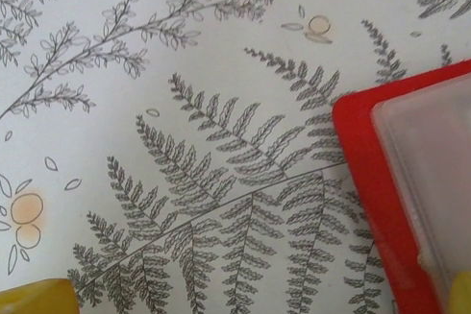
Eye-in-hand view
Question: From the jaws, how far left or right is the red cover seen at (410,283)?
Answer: 44 mm to the right.

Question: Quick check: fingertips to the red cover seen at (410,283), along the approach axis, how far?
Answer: 13 mm.

